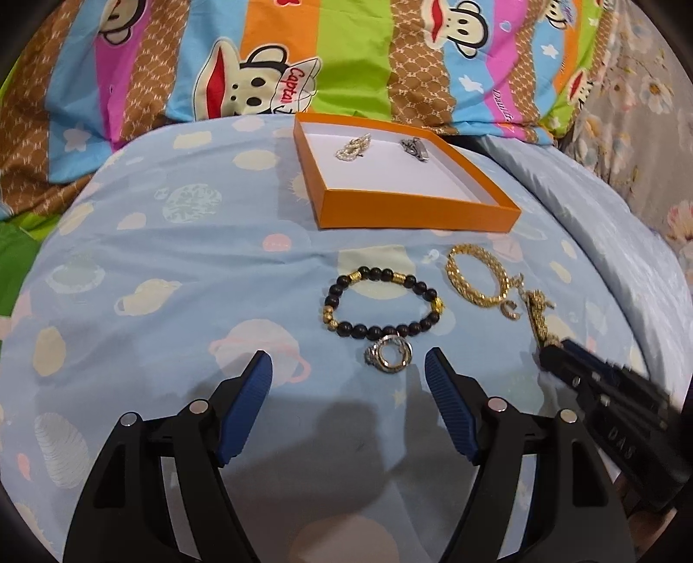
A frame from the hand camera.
Q1. Is the orange tray more than 40 cm from where the picture was taken? (Y/N)
Don't guess: give "can't see it" if it isn't shown.
A1. N

Q2. Where in the image do you see a striped cartoon-monkey quilt, and how far from the camera (in cm)? Don't guess: give "can't see it" if it isn't shown.
A2. <260, 65>, 31.0 cm

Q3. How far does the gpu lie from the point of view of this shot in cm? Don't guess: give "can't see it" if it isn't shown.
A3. can't see it

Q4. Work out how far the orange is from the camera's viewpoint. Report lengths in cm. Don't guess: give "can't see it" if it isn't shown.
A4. can't see it

